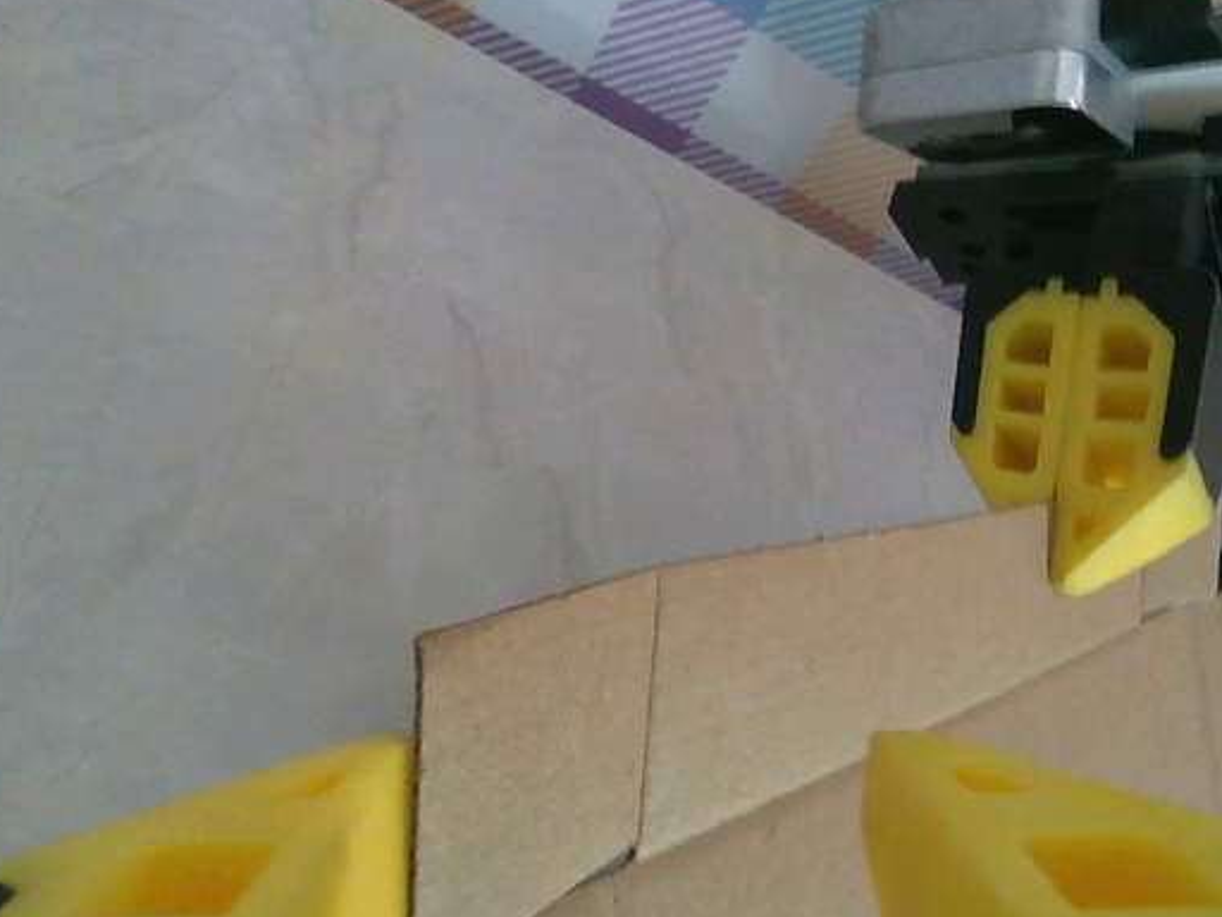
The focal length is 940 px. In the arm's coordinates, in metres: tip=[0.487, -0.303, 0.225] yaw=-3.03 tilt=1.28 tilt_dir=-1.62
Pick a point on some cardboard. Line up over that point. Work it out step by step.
Cardboard: at (755, 908)
Spot straight below the gripper: (584, 836)
Gap right in the picture ≈ 0.037 m
Gap up in the picture ≈ 0.004 m
Picture right, in the arm's axes = (cos(yaw), sin(yaw)) = (cos(-3.03), sin(-3.03)) = (-0.994, -0.111)
Picture up, in the arm's axes = (-sin(yaw), cos(yaw)) = (0.111, -0.994)
Move = gap right × picture right + gap up × picture up = 0.037 × (-0.994, -0.111) + 0.004 × (0.111, -0.994) = (-0.036, -0.008) m
New position = tip + move = (0.487, -0.303) + (-0.036, -0.008) = (0.451, -0.311) m
Distance to move = √((-0.036)² + (-0.008)²) = 0.037 m
Lined up before the move (within 0.02 m)? 0.037 ≥ 0.02, so no
